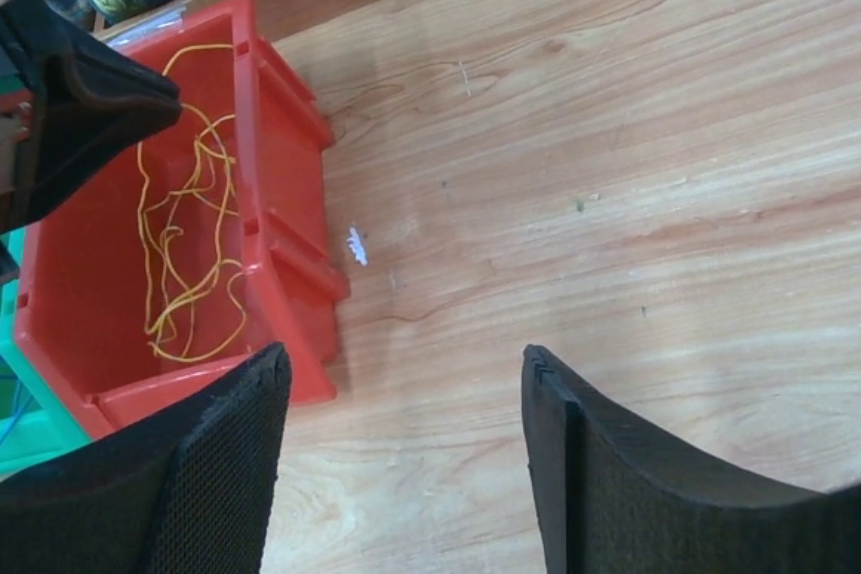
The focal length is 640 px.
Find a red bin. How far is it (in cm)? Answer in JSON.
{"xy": [83, 316], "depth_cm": 28.8}
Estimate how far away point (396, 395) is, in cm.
28.1
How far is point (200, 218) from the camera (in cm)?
35.2
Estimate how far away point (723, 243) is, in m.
0.25
